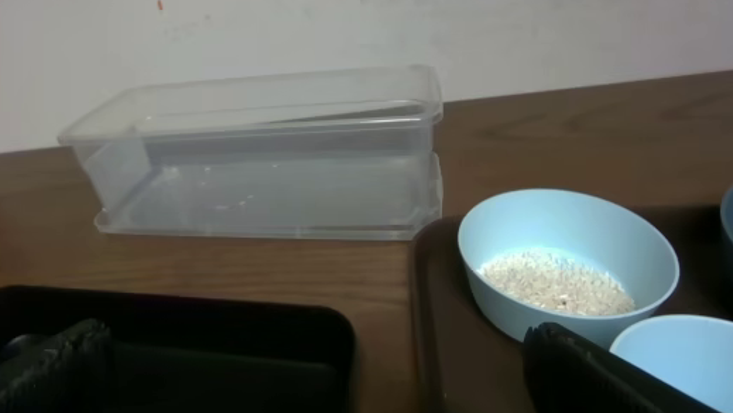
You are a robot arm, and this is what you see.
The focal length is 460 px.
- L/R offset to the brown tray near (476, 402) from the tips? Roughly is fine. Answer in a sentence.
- Laterally, the brown tray lies away from the gripper tips by 3 inches to the right.
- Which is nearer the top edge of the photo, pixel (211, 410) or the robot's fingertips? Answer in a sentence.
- The robot's fingertips are closer to the top edge than pixel (211, 410).
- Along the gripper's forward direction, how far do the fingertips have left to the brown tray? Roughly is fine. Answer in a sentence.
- To be level with the brown tray, the gripper must still advance 4 inches.
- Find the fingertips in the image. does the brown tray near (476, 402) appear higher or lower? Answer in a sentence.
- The brown tray near (476, 402) is lower in the image.
